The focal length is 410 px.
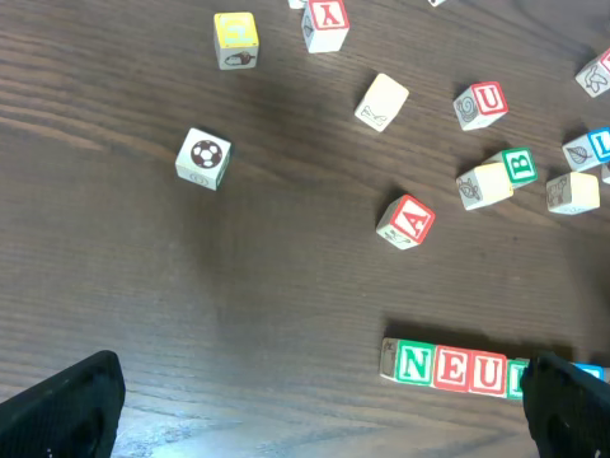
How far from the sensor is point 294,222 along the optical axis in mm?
328

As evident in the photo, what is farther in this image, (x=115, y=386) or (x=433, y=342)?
(x=433, y=342)

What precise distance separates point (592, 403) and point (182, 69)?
345mm

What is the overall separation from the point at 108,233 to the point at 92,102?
0.336ft

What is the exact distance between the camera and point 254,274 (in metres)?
0.314

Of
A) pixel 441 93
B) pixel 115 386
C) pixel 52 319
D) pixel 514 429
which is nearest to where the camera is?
pixel 115 386

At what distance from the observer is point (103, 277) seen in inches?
11.50

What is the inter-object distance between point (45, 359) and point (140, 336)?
6.0 cm

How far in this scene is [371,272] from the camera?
332 mm

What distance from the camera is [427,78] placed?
38.3 cm

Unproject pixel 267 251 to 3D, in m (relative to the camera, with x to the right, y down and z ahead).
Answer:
(-0.029, 0.017, 0.319)

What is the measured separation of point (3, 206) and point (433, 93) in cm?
35.8

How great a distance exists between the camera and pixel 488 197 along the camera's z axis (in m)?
0.336

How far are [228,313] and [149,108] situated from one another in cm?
16.9

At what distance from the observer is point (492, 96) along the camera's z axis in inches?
13.97

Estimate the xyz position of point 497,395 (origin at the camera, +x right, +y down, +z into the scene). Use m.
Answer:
(0.144, 0.124, 0.303)

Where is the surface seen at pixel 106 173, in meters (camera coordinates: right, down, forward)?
(-0.146, -0.041, 0.307)

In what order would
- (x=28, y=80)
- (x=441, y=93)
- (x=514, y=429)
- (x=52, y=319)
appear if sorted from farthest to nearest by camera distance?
(x=441, y=93), (x=514, y=429), (x=28, y=80), (x=52, y=319)

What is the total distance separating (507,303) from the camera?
352 millimetres

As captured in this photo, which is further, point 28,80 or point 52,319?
point 28,80

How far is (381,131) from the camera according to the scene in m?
0.361

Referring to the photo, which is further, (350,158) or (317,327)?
(350,158)

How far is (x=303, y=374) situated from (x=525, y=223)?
24.3cm
